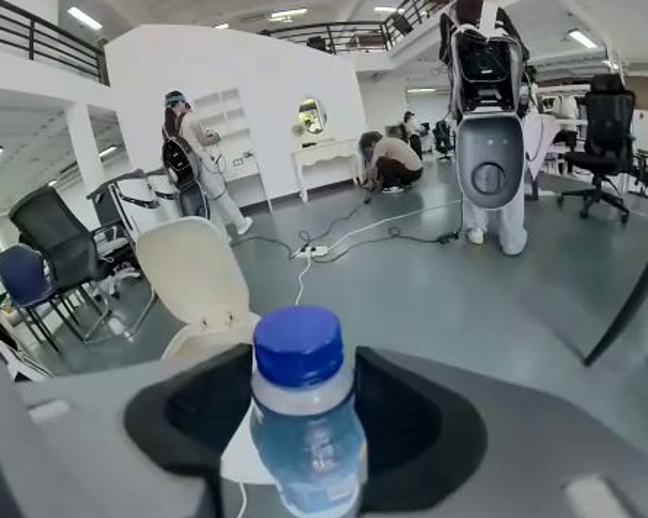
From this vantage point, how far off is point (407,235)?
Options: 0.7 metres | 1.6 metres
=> 1.6 metres
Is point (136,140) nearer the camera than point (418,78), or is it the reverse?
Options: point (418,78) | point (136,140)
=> point (136,140)
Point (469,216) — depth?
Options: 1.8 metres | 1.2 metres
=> 1.2 metres
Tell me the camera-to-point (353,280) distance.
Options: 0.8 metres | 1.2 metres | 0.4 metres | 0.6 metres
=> 1.2 metres
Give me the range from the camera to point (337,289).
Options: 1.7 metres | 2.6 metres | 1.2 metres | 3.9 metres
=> 1.2 metres
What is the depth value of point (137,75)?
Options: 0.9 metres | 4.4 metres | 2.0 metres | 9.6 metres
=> 2.0 metres
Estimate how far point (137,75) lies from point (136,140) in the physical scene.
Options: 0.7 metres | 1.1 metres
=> 1.1 metres
